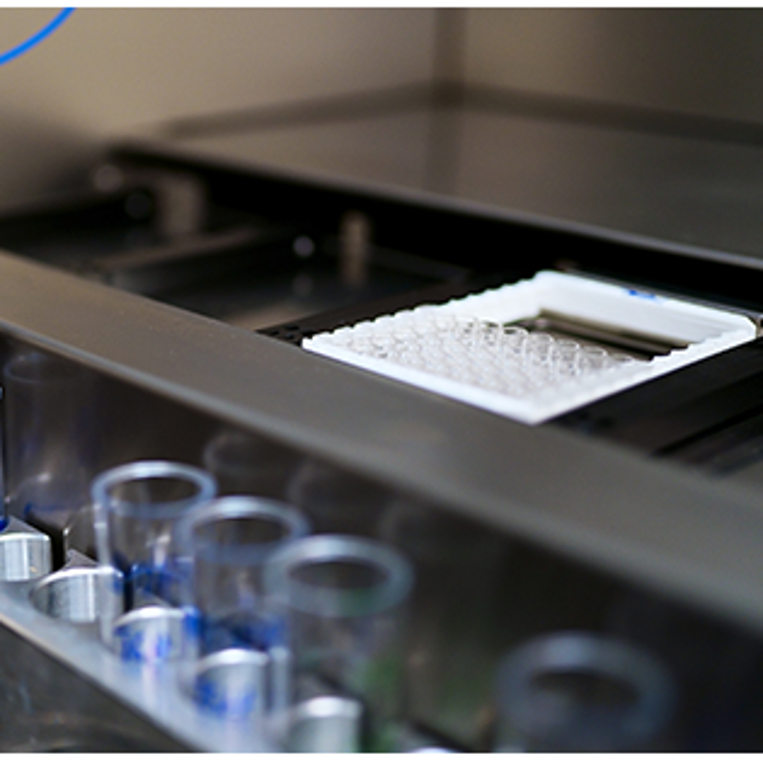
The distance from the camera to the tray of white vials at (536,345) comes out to 514 millimeters.
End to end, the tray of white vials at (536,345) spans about 121 millimeters.
